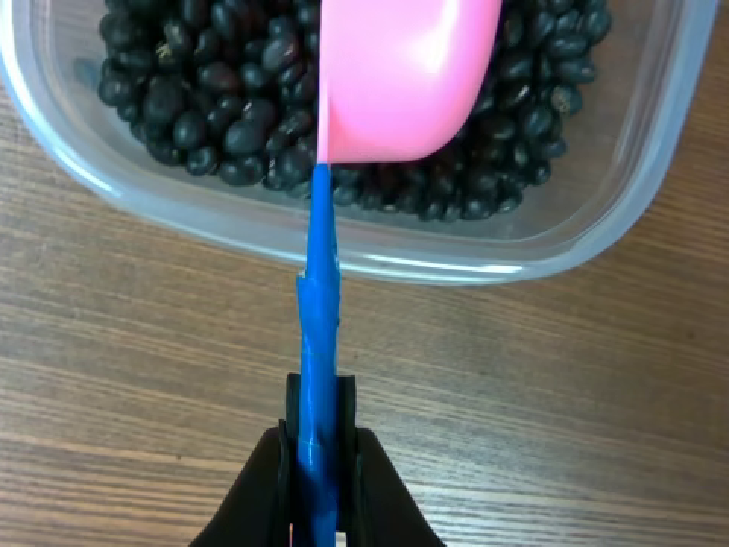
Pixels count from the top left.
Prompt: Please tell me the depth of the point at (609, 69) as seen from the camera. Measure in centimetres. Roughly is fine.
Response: 14 centimetres

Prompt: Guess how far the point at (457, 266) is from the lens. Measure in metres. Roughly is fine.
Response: 0.13 metres

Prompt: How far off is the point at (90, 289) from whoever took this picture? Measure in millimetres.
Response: 173 millimetres

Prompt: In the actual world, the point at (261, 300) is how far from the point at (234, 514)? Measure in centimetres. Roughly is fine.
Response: 13 centimetres

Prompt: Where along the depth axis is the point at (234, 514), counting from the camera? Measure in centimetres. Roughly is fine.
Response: 6 centimetres

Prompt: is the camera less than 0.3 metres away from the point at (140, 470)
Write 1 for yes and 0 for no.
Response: 1

